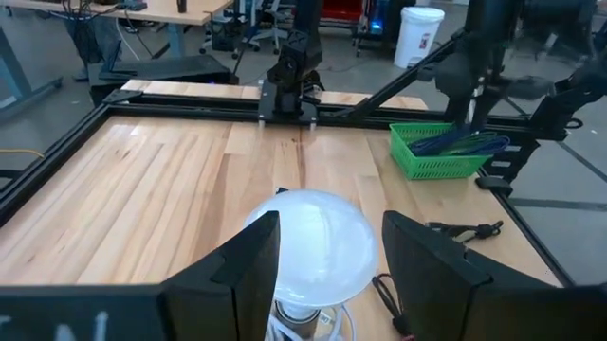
[request] How far ahead along the tool axis is the lamp from the TCP (cm)? Tell me briefly.
[reply] Close to 7.0 cm.
[request] In the gripper frame, how far must I translate up or down so I'm aligned with the lamp (cm)? Answer in a sentence.
[reply] That's 6.4 cm down, gripper frame.
